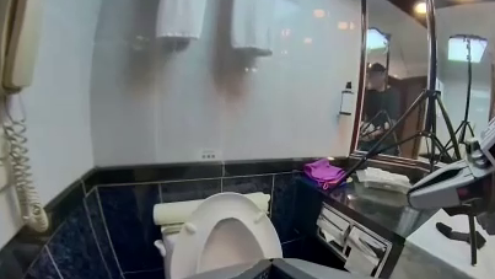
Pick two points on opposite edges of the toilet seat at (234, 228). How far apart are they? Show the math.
Actual size ≈ 29.0 cm
Edges: (177, 241), (270, 221)
Apparent size = √((270 - 177)² + (241 - 221)²) = 95 px
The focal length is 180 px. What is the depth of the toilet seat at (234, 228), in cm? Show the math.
Depth = focal length · actual size / apparent size = 180 · 29.0 / 95 = 54.9 cm
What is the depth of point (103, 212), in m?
0.533
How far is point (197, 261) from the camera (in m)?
0.501
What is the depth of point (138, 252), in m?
0.626
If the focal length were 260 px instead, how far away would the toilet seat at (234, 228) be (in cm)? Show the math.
Depth = focal length · actual size / apparent size = 260 · 29.0 / 95 = 79.4 cm
